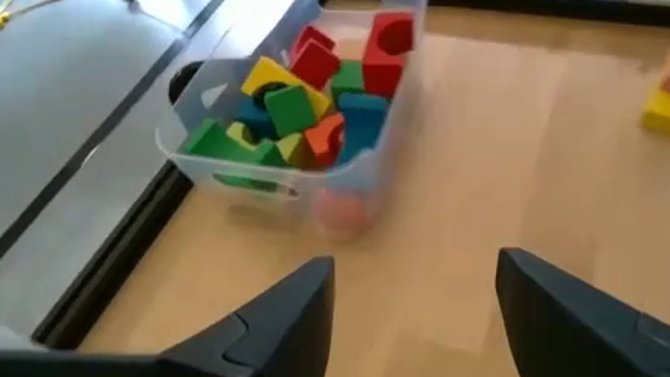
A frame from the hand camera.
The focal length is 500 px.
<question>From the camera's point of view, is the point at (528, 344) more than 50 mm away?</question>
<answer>Yes.</answer>
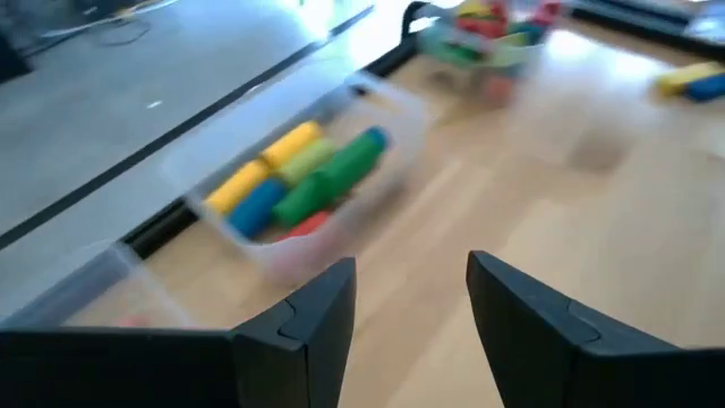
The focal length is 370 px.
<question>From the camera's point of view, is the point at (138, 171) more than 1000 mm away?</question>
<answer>Yes.</answer>
